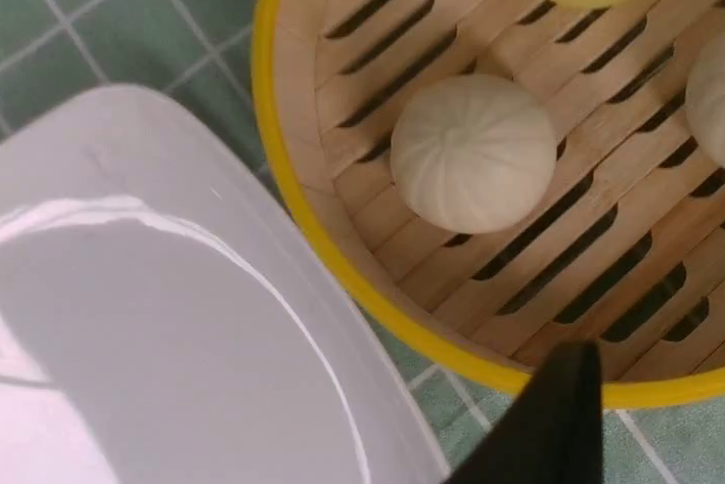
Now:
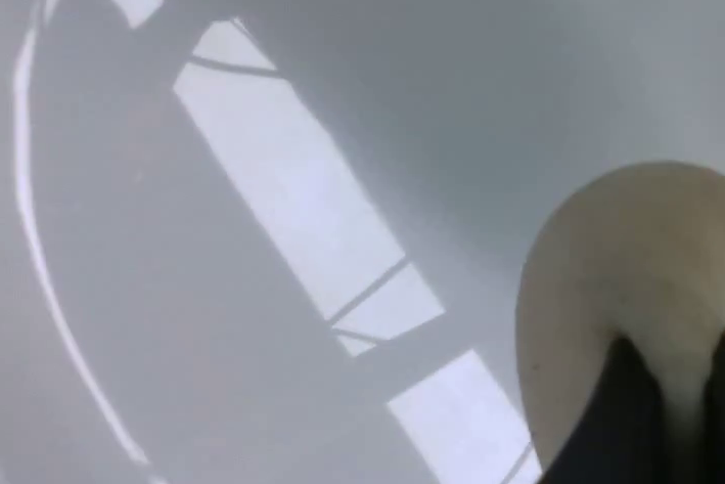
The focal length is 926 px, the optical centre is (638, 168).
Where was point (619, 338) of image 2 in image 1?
moved
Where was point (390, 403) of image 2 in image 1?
out of view
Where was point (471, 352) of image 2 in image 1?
out of view
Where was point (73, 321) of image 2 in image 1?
out of view
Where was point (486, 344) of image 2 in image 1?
out of view
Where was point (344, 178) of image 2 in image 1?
out of view
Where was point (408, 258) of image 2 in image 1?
out of view
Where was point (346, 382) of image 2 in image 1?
out of view
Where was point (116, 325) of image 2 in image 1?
out of view
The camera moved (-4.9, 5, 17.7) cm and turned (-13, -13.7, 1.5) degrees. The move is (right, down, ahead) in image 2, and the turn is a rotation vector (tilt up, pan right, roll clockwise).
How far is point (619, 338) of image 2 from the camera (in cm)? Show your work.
Match in image 1: it moved, so can't triangulate
Depth by eye ≈ 11.1 cm
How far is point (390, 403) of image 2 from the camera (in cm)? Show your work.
Match in image 1: out of view, so can't triangulate
Depth by eye ≈ 20.4 cm
